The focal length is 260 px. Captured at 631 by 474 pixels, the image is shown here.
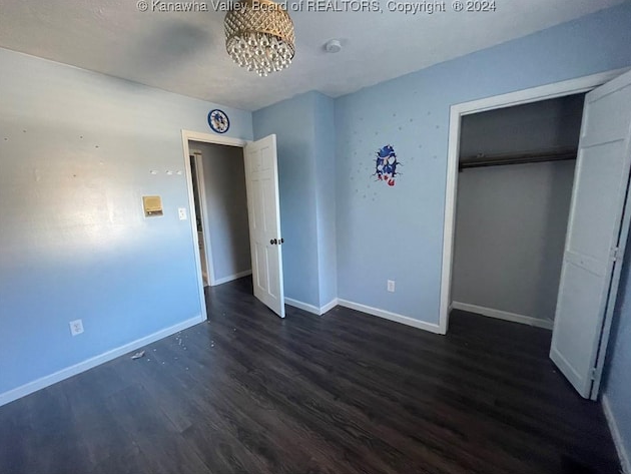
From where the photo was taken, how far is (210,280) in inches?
163

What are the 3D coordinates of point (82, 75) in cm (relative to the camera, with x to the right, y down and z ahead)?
(-178, -124, 204)

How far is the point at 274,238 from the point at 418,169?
1571 mm

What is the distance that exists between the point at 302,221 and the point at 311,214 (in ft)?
0.55

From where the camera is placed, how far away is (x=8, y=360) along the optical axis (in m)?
1.84

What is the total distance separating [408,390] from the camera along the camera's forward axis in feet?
5.96

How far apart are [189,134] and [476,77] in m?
2.60

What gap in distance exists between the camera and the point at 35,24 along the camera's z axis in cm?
152

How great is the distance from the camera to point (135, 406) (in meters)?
1.78

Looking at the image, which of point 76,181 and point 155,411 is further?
point 76,181

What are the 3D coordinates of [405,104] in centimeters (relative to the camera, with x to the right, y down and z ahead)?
(82, -120, 239)

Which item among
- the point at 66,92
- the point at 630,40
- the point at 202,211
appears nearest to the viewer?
the point at 630,40

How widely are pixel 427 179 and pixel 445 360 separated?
1523 mm

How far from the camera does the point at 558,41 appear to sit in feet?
5.58

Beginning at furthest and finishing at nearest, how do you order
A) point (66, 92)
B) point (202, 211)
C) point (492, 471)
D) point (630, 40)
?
point (202, 211) → point (66, 92) → point (630, 40) → point (492, 471)

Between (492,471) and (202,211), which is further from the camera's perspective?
(202,211)

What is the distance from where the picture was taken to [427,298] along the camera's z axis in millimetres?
2527

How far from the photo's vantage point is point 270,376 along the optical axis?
202 centimetres

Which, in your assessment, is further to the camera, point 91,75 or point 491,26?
point 91,75

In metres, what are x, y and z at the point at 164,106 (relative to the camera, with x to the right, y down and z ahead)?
(-1.42, -1.23, 2.50)

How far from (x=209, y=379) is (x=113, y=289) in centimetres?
116

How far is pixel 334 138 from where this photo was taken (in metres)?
2.94

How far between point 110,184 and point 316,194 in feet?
5.97
